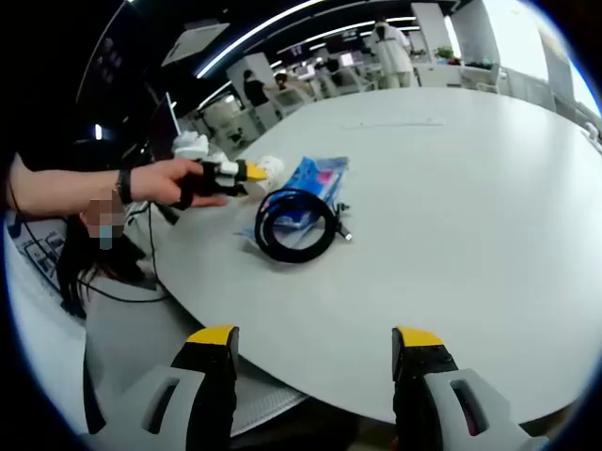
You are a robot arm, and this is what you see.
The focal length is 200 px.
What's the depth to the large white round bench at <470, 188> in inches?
8.6

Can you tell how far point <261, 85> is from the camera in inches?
103.2

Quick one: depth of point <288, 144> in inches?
23.6

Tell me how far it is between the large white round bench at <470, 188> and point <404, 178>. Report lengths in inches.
4.4

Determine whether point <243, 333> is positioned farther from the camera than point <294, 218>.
nope

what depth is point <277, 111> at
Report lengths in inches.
117.6

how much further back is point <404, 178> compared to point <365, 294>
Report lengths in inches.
3.6

